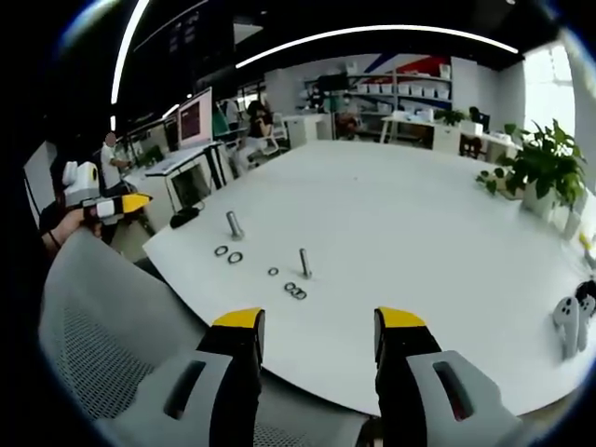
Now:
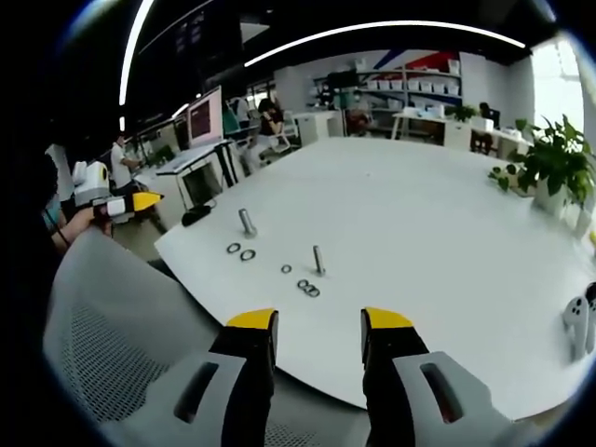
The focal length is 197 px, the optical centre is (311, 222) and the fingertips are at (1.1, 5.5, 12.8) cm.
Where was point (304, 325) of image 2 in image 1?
[291, 327]
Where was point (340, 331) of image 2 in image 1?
[327, 334]
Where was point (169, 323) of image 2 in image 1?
[157, 325]
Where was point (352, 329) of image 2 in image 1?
[339, 331]
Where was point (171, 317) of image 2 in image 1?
[160, 318]
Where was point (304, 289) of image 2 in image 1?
[291, 292]
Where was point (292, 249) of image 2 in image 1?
[280, 252]
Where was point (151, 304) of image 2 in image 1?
[140, 306]
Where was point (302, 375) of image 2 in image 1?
[290, 377]
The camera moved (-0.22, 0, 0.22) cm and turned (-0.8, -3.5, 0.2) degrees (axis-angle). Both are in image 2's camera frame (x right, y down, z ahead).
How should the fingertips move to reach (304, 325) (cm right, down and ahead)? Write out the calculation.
Same point in image 1: (291, 327)
Lens distortion: small
With the camera's turn undone = (291, 327) rotated by (0.8, 3.5, -0.2) degrees = (304, 323)
Shift in y = 323 - 325 = -2 px, too small to triangulate
Depth ~ 25.0 cm
Right of the camera ~ -1.0 cm
Down from the camera ~ 14.5 cm
Offset = (right, down, depth) - fingertips = (-1.0, 14.5, 25.0) - (1.1, 5.5, 12.8) = (-2.1, 9.0, 12.2) cm
Between the fingers? no
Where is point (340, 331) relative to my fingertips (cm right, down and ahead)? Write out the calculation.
Same point in image 1: (327, 334)
Lens distortion: too large to triangulate
Depth ~ 23.5 cm
Right of the camera ~ 3.9 cm
Down from the camera ~ 14.6 cm
Offset = (right, down, depth) - fingertips = (3.9, 14.6, 23.5) - (1.1, 5.5, 12.8) = (2.8, 9.1, 10.7) cm
Between the fingers? no
